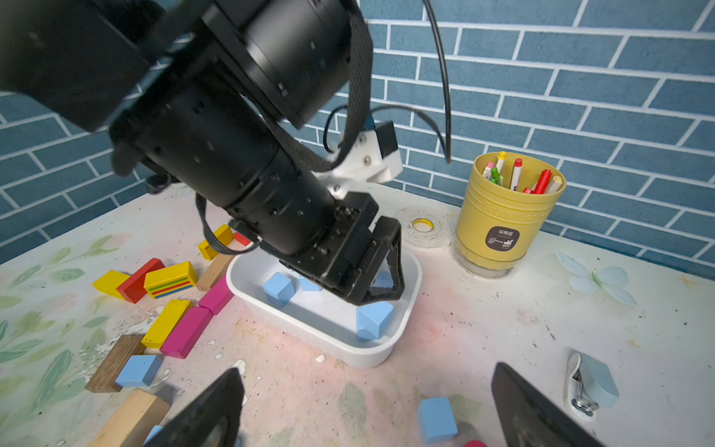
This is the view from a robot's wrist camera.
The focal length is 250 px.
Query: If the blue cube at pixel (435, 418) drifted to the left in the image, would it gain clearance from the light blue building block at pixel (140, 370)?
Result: No
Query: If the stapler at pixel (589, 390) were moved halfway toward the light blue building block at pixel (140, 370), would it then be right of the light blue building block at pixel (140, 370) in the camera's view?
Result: Yes
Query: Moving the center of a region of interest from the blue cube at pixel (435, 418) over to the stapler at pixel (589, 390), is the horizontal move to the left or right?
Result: Right
